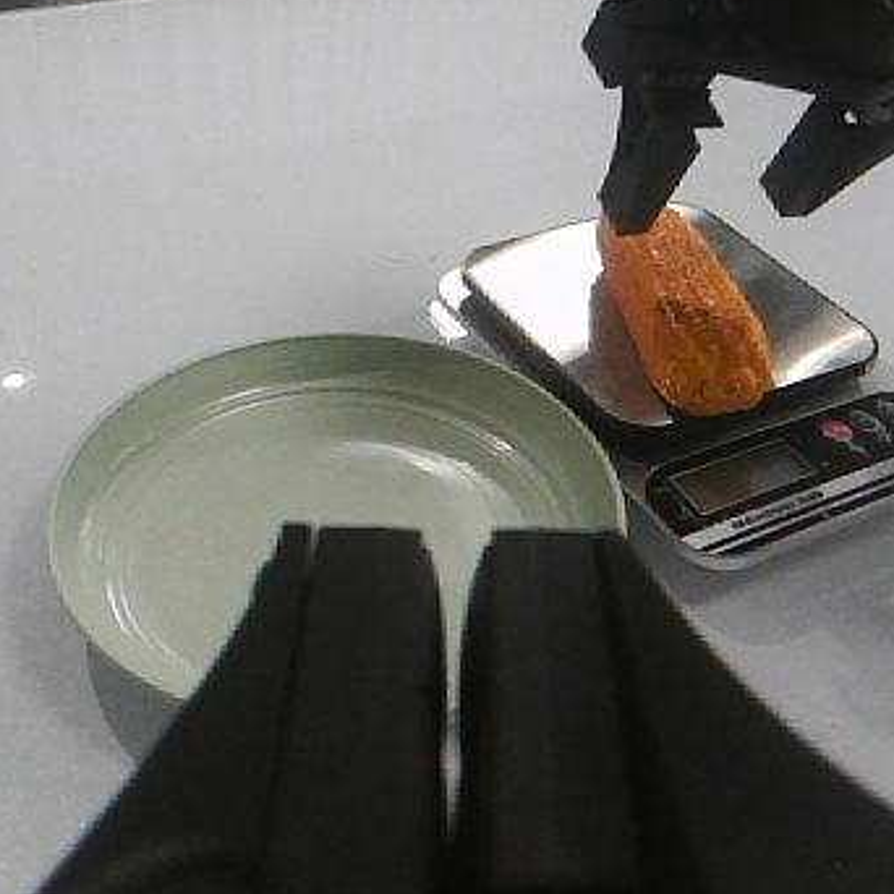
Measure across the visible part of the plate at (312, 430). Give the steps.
True span ≈ 19.6 cm
Opposite edges: (51, 535), (615, 481)
Span in the image = √((615 - 51)² + (535 - 481)²) = 567 px
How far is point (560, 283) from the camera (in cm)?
55.2
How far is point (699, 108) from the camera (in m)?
0.428
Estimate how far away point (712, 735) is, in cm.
8.0
